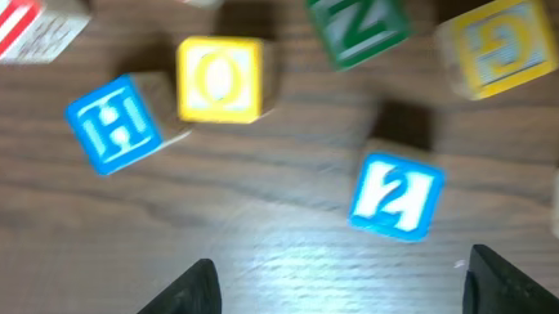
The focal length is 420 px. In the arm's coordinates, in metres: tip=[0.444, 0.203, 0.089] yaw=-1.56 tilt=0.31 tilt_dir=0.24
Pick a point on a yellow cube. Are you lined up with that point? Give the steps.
Yellow cube: at (497, 44)
Spot straight below the gripper: (345, 207)
Error right in the picture ≈ 0.053 m
Error up in the picture ≈ 0.060 m
Picture right, in the arm's axes = (cos(yaw), sin(yaw)) = (cos(-1.56), sin(-1.56)) = (0.011, -1.000)
Picture up, in the arm's axes = (-sin(yaw), cos(yaw)) = (1.000, 0.011)
Move = error right × picture right + error up × picture up = 0.053 × (0.011, -1.000) + 0.060 × (1.000, 0.011) = (0.061, -0.052) m
Target = tip + move = (0.444, 0.203) + (0.061, -0.052) = (0.505, 0.151) m
Distance to move = √(0.061² + (-0.052)²) = 0.080 m
Lined up (within 0.02 m)? 0.080 ≥ 0.02, so no
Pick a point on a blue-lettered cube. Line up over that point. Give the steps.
Blue-lettered cube: at (123, 120)
Spot straight below the gripper: (345, 207)
Error right in the picture ≈ -0.085 m
Error up in the picture ≈ 0.033 m
Picture right, in the arm's axes = (cos(yaw), sin(yaw)) = (cos(-1.56), sin(-1.56)) = (0.011, -1.000)
Picture up, in the arm's axes = (-sin(yaw), cos(yaw)) = (1.000, 0.011)
Move = error right × picture right + error up × picture up = -0.085 × (0.011, -1.000) + 0.033 × (1.000, 0.011) = (0.032, 0.085) m
Target = tip + move = (0.444, 0.203) + (0.032, 0.085) = (0.476, 0.288) m
Distance to move = √(0.032² + 0.085²) = 0.091 m
Lined up before moving (within 0.02 m)? 0.091 ≥ 0.02, so no
